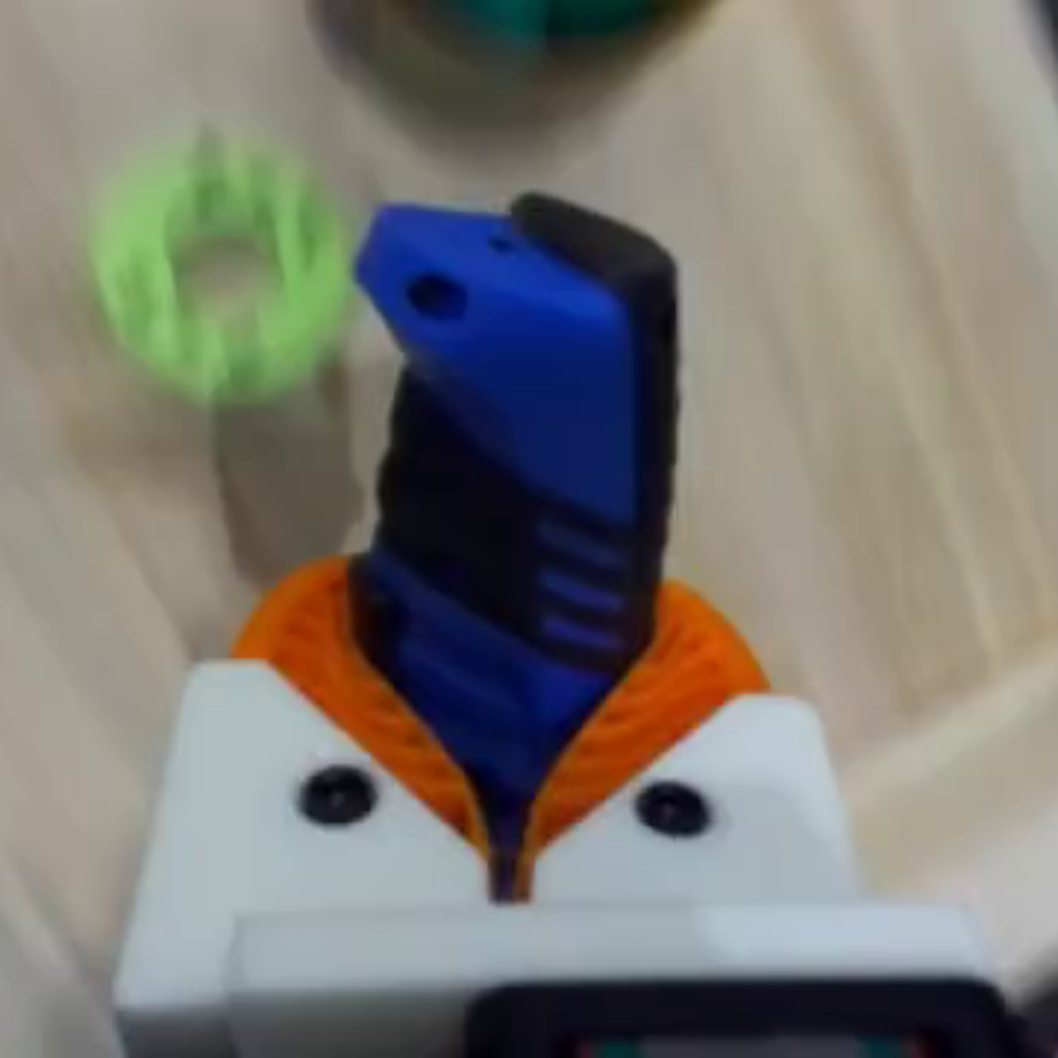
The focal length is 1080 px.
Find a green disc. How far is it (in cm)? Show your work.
Position in the image: (224, 195)
Opposite edges: (172, 163), (285, 390)
Size in the image = √((285 − 172)² + (390 − 163)²) = 254 px
True size ≈ 8.4 cm
Depth = focal length × true size ÷ size in the image = 1080 × 8.4 ÷ 254 = 35.7 cm
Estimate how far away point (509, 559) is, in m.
0.16
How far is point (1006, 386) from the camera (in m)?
0.49
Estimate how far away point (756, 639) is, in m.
0.47
